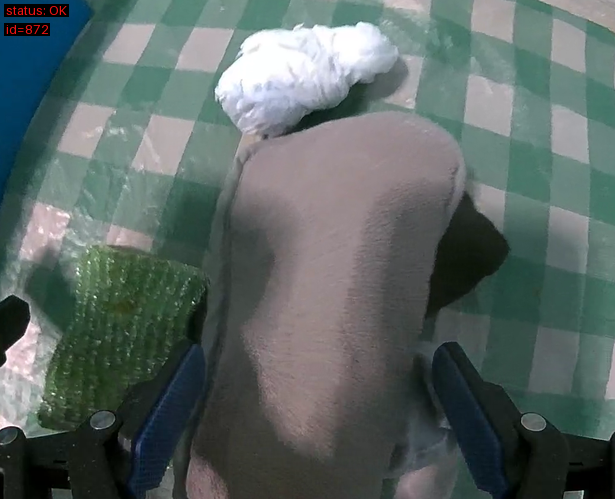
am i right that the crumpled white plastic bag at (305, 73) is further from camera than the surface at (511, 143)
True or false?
false
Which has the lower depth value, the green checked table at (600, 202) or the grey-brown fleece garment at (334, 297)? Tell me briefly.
The grey-brown fleece garment.
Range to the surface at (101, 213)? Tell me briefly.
I'd say 7.2 in.
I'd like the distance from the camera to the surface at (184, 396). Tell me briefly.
The camera is 3.7 in from the surface at (184, 396).
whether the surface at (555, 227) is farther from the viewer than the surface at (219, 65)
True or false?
false
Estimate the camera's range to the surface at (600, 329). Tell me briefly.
Depth: 6.1 in.
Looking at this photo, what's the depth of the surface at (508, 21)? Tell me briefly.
Looks like 7.0 in.
